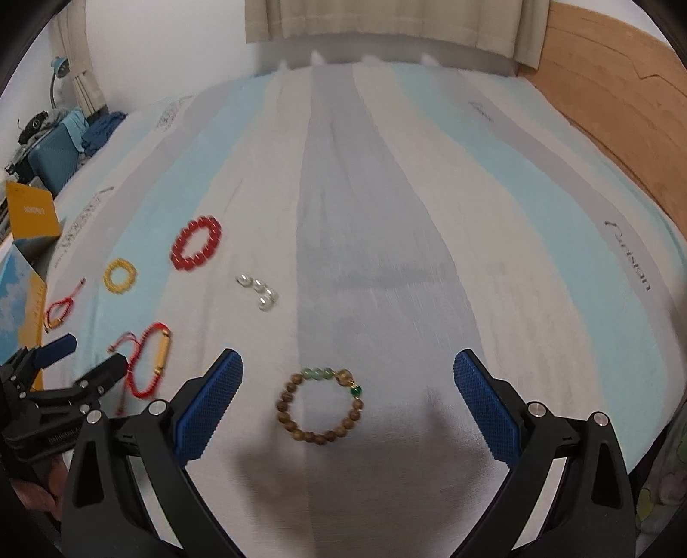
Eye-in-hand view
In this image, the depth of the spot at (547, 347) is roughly 187 millimeters.
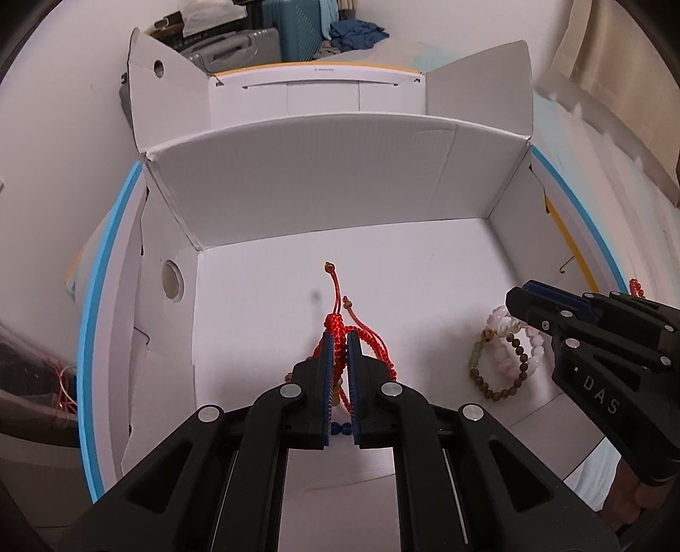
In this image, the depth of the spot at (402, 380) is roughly 190 millimeters.
